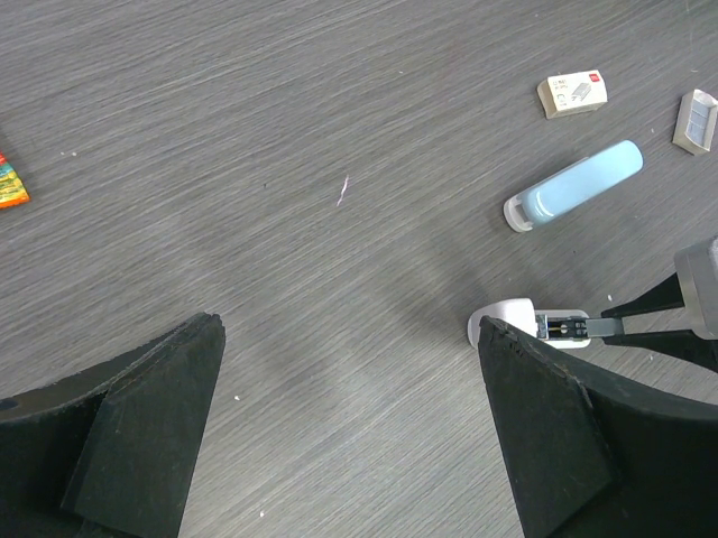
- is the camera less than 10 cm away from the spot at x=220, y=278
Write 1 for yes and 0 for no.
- 0
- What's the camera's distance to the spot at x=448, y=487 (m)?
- 0.304 m.
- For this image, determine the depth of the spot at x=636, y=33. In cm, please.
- 42.4 cm.
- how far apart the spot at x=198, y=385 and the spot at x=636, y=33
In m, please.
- 0.509 m.
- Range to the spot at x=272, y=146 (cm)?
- 31.2 cm.
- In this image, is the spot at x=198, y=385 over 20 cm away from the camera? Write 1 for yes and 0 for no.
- 0
